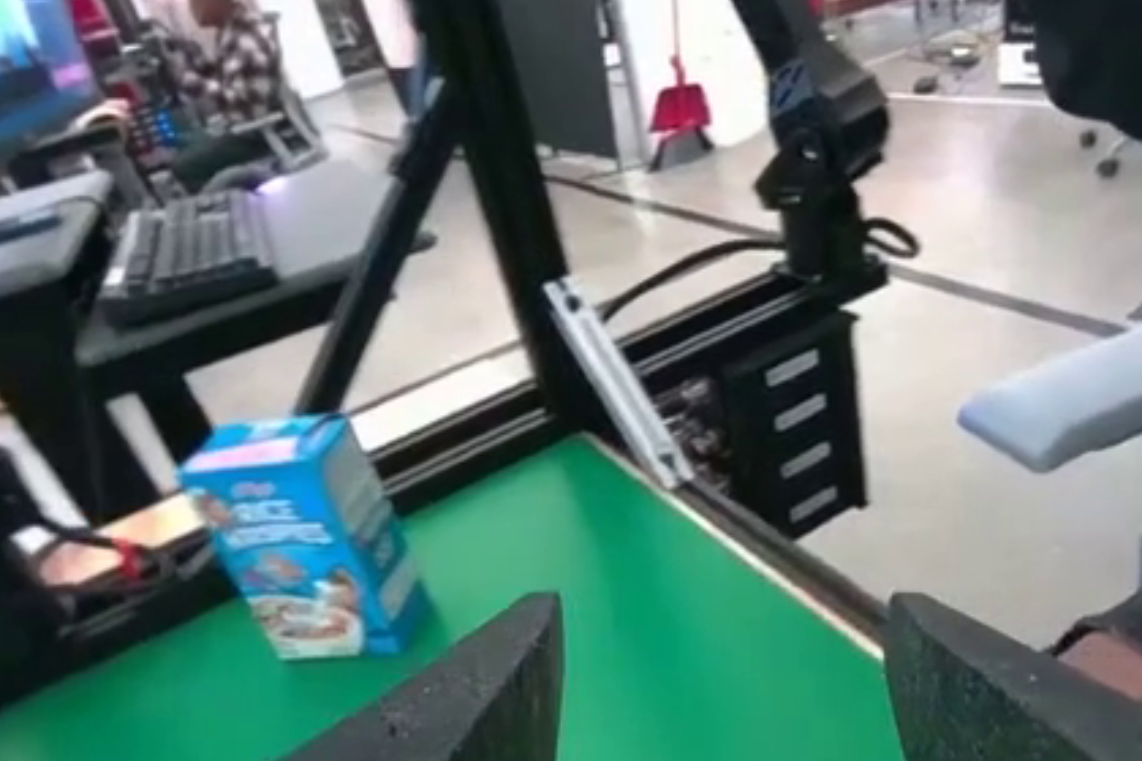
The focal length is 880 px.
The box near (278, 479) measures 8.5 cm across.
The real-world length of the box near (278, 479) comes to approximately 12.9 cm.
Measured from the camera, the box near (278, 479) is 39.5 cm away.
